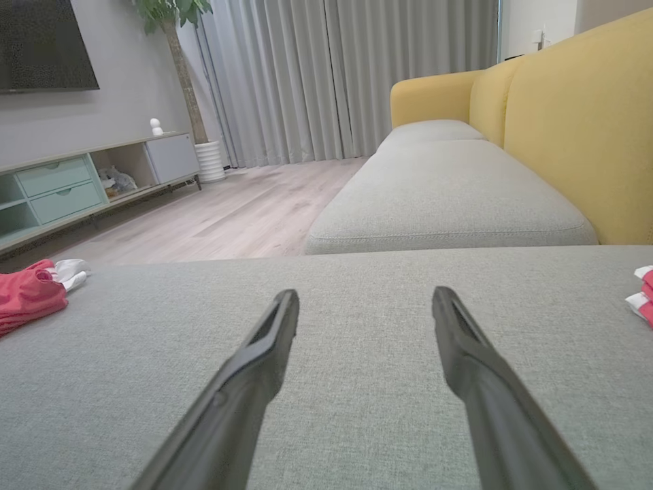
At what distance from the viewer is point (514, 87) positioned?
1.264 meters

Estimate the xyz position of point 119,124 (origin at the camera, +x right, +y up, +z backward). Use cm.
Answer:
(-158.1, 91.6, -278.5)

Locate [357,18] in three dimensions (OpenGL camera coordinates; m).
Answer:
(0.291, 2.076, -3.205)

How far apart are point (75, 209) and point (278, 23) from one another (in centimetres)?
253.4

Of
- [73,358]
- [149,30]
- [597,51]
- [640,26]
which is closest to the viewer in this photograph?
[73,358]

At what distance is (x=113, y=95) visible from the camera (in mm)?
2751

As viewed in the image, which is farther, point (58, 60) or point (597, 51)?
point (58, 60)

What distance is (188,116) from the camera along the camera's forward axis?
349.3 centimetres

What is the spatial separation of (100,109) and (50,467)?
3.041 metres

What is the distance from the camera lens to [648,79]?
1.486 ft

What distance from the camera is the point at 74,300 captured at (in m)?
0.457

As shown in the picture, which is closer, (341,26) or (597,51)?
(597,51)

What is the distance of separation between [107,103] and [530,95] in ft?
9.399

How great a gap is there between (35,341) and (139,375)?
0.581 ft

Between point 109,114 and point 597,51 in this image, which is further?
point 109,114

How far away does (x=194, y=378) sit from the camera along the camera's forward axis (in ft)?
0.868

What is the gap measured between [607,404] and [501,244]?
1.378ft

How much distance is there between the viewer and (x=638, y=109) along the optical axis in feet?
1.551

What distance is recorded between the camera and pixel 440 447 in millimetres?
178

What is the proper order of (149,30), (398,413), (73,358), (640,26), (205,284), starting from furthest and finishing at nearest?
(149,30) > (640,26) > (205,284) > (73,358) > (398,413)

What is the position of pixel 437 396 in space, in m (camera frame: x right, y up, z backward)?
(0.072, -0.099, -0.207)

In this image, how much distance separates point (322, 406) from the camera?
0.217m

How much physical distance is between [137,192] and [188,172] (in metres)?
0.529
